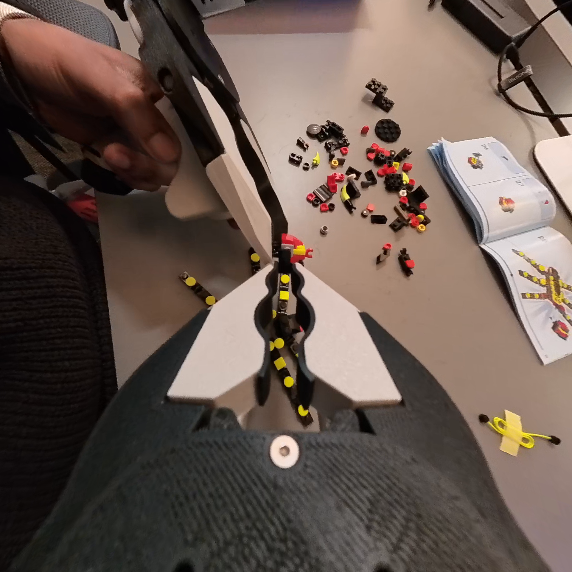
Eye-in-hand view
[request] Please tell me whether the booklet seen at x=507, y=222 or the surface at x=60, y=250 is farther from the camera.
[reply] The booklet seen at x=507, y=222.
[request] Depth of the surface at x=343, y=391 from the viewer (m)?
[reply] About 0.066m.
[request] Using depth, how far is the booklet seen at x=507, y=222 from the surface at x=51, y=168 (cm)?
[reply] About 129.9cm.
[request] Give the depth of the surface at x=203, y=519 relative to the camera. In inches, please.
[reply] About 1.6in.
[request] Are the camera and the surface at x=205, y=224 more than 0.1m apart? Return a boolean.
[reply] True
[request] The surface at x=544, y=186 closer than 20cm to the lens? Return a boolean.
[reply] False
